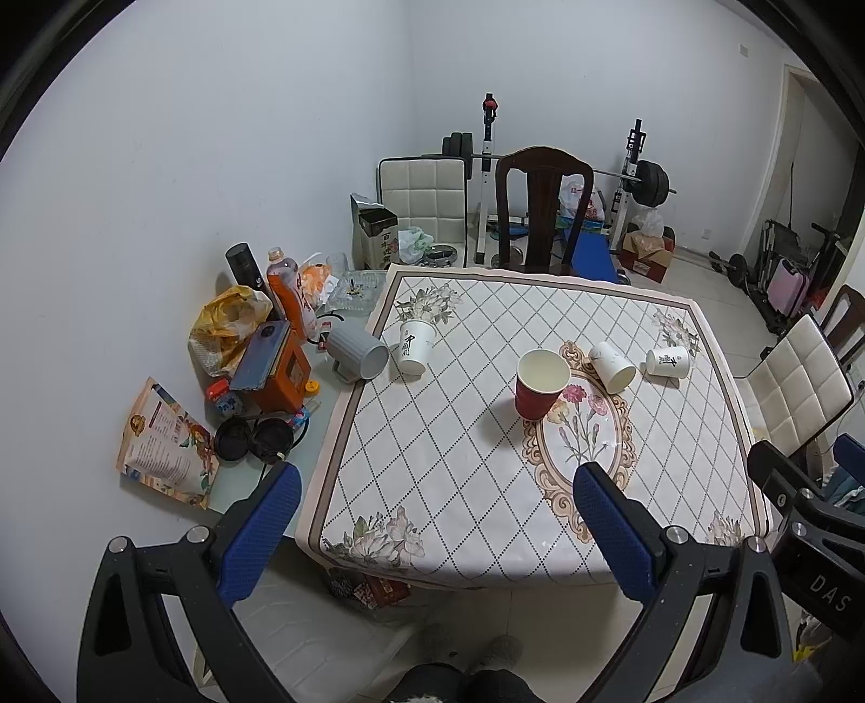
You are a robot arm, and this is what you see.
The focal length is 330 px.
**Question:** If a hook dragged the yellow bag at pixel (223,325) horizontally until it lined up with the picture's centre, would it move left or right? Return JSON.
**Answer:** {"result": "right"}

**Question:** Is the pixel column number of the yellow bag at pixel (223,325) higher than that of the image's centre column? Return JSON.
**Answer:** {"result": "no"}

